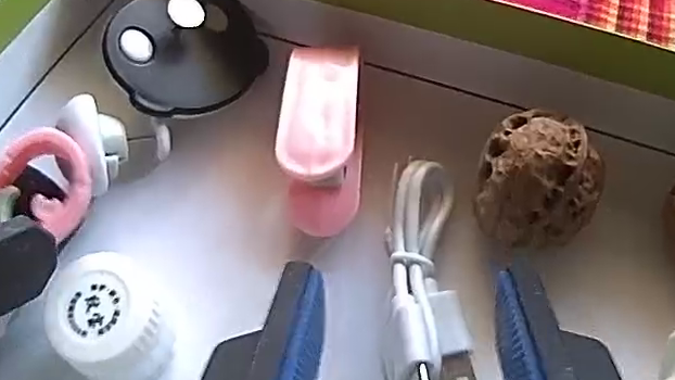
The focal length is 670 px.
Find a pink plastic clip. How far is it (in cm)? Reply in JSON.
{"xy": [320, 99], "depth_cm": 15.0}
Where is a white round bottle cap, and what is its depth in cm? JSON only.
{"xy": [110, 325], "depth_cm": 12.2}
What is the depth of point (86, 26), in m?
0.201
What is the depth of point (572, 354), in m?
0.090
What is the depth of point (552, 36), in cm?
15.2
